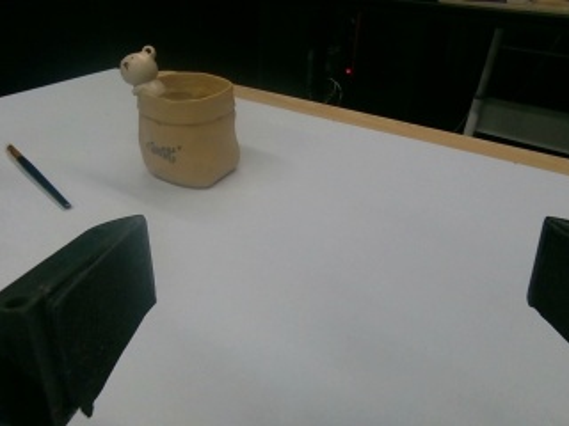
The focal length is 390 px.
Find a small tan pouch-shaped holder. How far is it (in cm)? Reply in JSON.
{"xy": [187, 118], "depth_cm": 28.9}
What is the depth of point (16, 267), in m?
0.24
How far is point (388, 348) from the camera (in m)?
0.20
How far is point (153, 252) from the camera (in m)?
0.26
